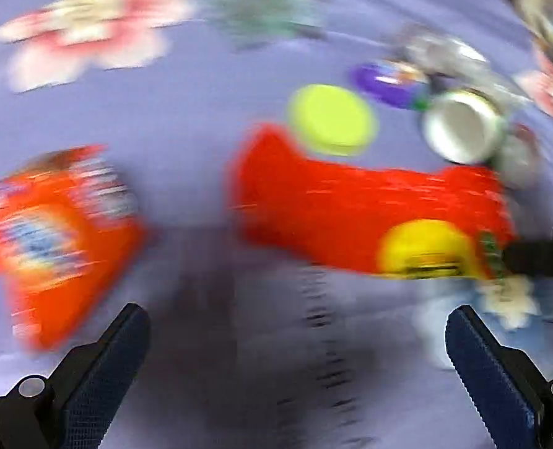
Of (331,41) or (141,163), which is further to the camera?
(331,41)

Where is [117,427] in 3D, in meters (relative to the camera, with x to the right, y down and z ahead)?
(-0.070, 0.089, 0.139)

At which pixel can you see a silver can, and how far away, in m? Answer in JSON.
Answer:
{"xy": [462, 127], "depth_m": 0.244}

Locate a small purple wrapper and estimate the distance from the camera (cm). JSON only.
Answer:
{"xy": [381, 80], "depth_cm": 27.1}

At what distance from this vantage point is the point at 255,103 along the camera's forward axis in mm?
245

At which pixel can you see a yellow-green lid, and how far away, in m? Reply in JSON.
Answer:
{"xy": [331, 117], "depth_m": 0.243}

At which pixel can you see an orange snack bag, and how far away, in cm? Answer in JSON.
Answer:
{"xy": [49, 238], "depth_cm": 12.7}

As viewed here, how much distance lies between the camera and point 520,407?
62mm

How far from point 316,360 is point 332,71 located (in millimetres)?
216

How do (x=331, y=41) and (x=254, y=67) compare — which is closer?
(x=254, y=67)

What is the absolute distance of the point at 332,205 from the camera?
21.1 cm

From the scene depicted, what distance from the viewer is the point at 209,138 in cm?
22.3

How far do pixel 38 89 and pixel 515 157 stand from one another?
36.0 centimetres

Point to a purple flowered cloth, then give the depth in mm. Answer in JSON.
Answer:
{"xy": [195, 423], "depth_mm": 149}

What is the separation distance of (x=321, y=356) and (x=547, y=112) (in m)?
0.39

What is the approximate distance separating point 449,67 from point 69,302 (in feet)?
0.94

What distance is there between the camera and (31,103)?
20.4 centimetres

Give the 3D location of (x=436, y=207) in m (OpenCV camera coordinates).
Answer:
(0.102, -0.010, 0.229)

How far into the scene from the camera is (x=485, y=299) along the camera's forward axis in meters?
0.22

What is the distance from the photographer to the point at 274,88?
0.840ft

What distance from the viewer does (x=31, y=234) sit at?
0.12 metres
